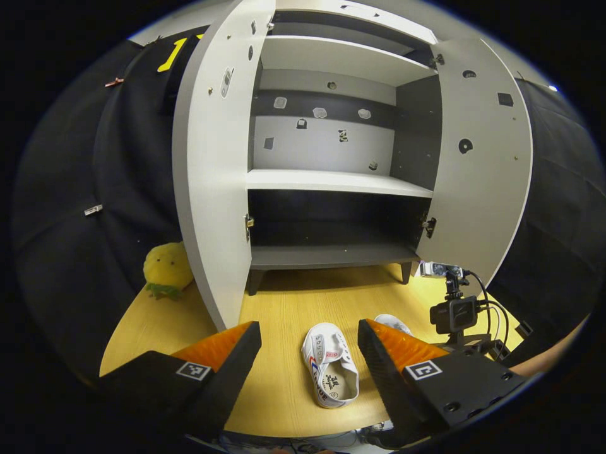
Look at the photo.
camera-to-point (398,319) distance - 39 cm
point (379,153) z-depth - 63 cm
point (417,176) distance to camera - 49 cm
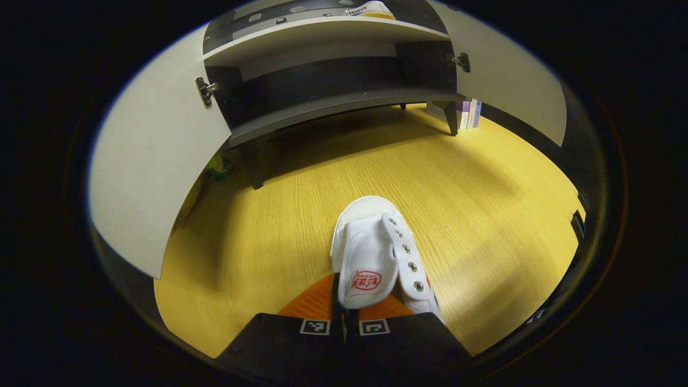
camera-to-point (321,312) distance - 8 cm
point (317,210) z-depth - 24 cm
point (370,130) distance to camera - 38 cm
